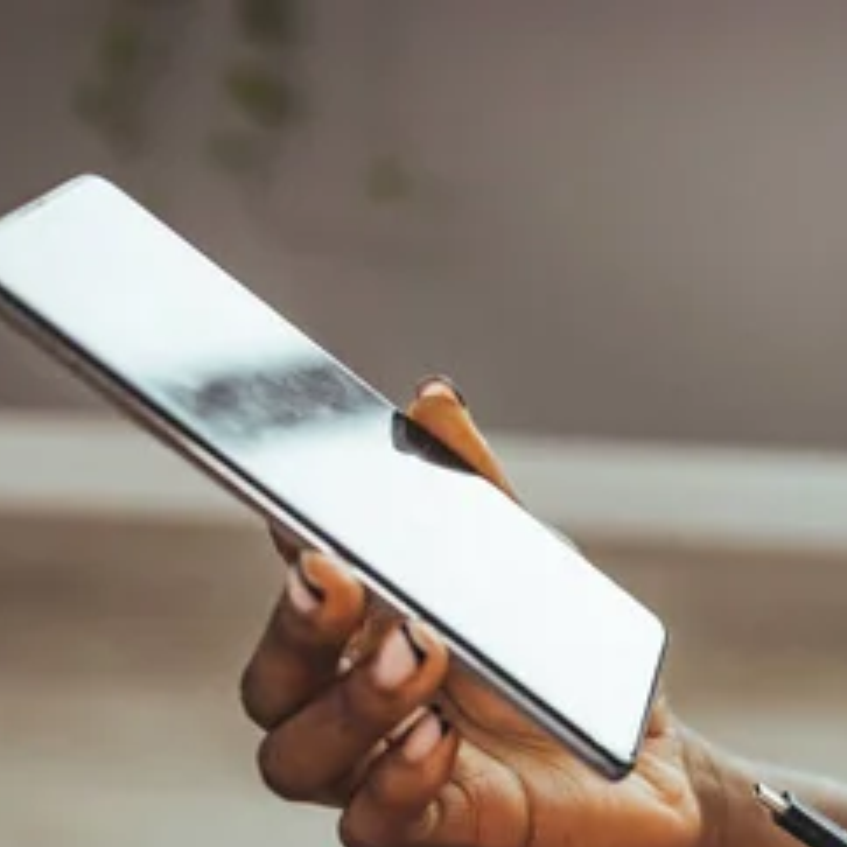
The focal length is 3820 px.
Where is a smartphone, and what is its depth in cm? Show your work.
Position in the image: (320, 456)
Endpoints: (5, 218), (649, 708)
Size in the image = sqrt((649 - 5)**2 + (708 - 218)**2) = 809 px
Actual size ~ 14.5 cm
Depth = focal length * actual size / size in the image = 3820 * 14.5 / 809 = 68.5 cm
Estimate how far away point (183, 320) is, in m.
0.69
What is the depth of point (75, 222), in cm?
68.6
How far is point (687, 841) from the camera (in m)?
0.76
